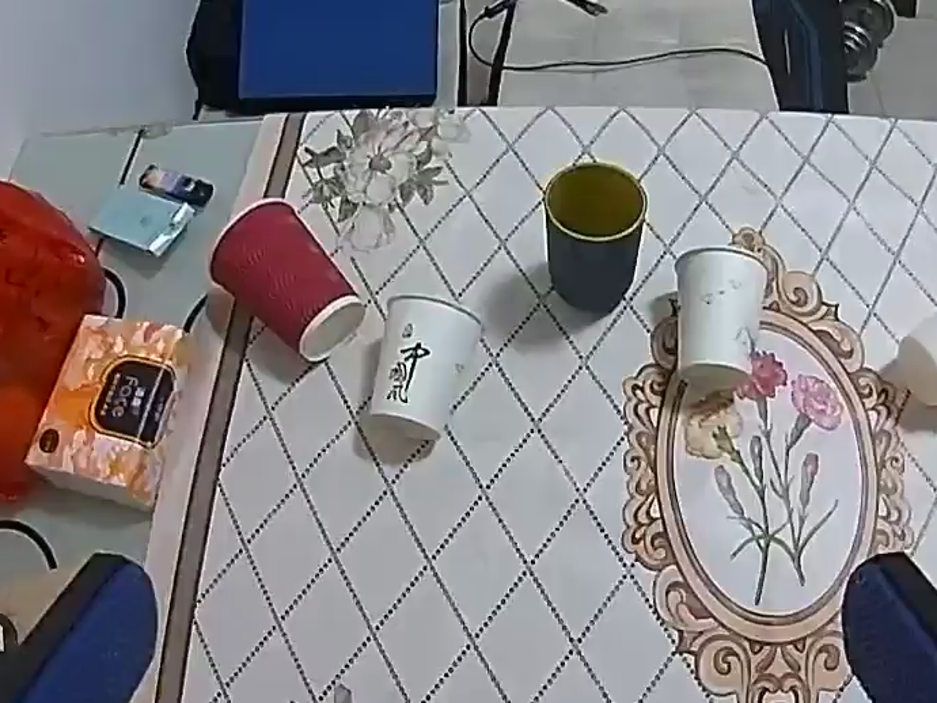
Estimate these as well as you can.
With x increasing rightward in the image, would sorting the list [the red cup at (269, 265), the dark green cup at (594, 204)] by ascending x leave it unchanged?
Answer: Yes
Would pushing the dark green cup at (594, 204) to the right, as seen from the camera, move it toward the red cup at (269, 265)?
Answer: No
